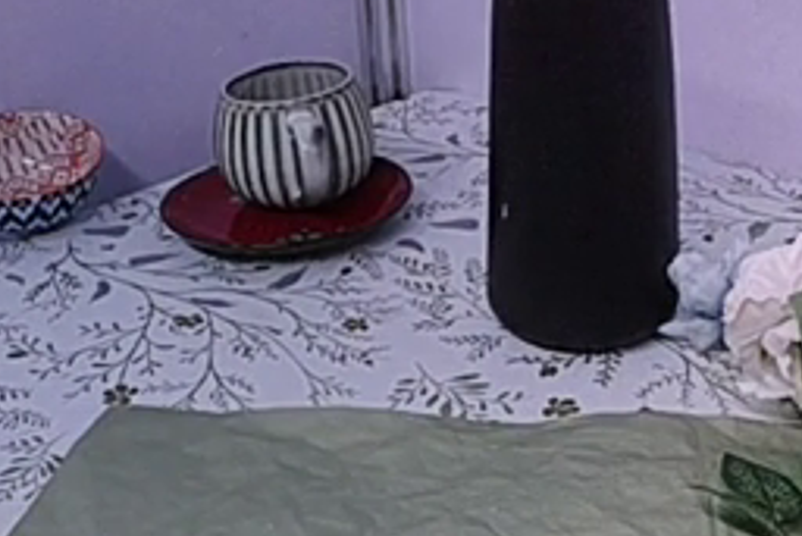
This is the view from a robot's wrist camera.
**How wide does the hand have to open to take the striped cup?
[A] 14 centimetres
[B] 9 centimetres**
[B]

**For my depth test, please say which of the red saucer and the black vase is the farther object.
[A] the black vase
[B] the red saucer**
[B]

